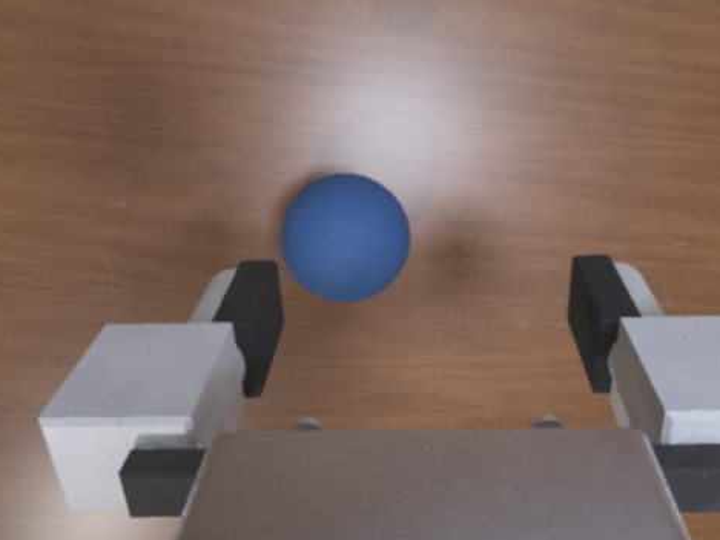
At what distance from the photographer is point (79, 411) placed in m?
0.113

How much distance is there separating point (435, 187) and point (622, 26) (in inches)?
3.56

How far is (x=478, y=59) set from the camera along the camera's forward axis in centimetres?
24.3

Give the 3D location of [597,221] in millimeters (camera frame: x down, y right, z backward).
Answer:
(-18, 90, -259)

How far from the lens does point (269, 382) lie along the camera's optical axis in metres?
0.262

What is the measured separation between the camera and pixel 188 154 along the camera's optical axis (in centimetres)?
24.3

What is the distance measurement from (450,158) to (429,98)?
0.075ft

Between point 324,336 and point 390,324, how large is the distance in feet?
0.081

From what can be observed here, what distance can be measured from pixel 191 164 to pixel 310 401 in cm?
9.7

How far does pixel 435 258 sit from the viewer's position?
25.7 cm

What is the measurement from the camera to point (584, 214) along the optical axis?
0.845ft

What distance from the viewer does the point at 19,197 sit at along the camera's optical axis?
242 mm

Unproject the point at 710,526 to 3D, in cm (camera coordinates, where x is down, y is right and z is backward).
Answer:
(10.8, 14.7, -29.0)

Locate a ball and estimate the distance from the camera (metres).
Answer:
(346, 238), 0.210 metres

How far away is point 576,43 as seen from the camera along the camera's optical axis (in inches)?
9.61
